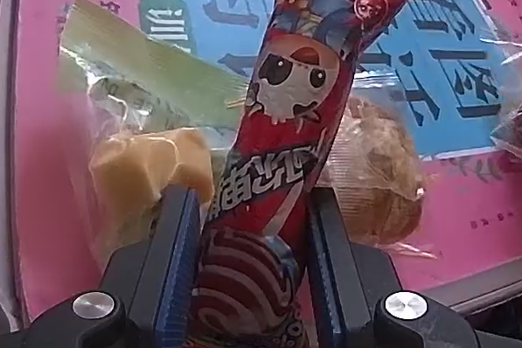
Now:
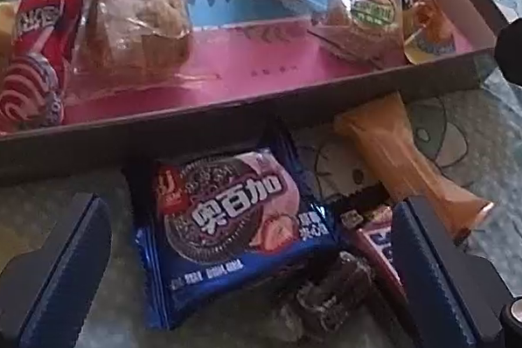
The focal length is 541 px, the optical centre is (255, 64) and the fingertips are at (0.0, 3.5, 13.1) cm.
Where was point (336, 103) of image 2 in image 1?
out of view
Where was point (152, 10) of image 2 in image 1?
[383, 154]
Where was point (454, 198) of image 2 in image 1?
out of view
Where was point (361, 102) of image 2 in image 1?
out of view
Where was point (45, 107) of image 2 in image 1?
[277, 328]
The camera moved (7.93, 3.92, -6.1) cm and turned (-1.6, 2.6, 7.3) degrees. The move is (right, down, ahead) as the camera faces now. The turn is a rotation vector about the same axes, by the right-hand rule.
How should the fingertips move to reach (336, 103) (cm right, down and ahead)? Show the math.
In image 1: out of view, so can't triangulate
Depth ~ 23.1 cm
Right of the camera = (x - centre x) * depth / focal length = (336 - 255) * 23.1 / 541 = 3.5 cm
Down from the camera = (y - centre y) * depth / focal length = (103 - 64) * 23.1 / 541 = 1.7 cm
From the fingertips = (right, down, depth) - fingertips = (3.5, 1.7, 23.1) - (0.0, 3.5, 13.1) = (3.5, -1.8, 10.0) cm
Between the fingers? no
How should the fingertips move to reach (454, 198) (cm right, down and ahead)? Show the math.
In image 1: out of view, so can't triangulate
Depth ~ 21.1 cm
Right of the camera ~ 8.3 cm
Down from the camera ~ 5.6 cm
From the fingertips = (right, down, depth) - fingertips = (8.3, 5.6, 21.1) - (0.0, 3.5, 13.1) = (8.3, 2.1, 8.0) cm
Between the fingers? no
